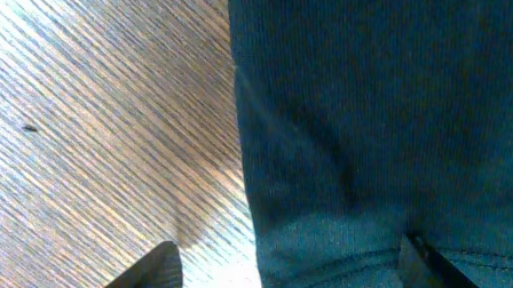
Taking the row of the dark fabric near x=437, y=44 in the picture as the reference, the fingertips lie below it.
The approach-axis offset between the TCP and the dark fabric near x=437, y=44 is 0.9 cm.
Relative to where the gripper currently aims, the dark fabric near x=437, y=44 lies 3.5 cm right and 5.4 cm up.
